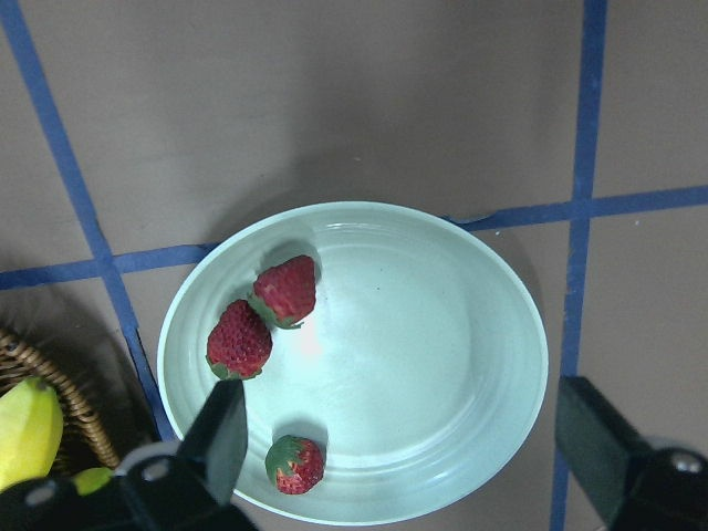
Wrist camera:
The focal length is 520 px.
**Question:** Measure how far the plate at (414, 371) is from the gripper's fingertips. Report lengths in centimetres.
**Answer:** About 12.7 centimeters.

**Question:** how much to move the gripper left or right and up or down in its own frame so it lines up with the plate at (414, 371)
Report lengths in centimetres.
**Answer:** Right 1.4 centimeters and down 4.5 centimeters.

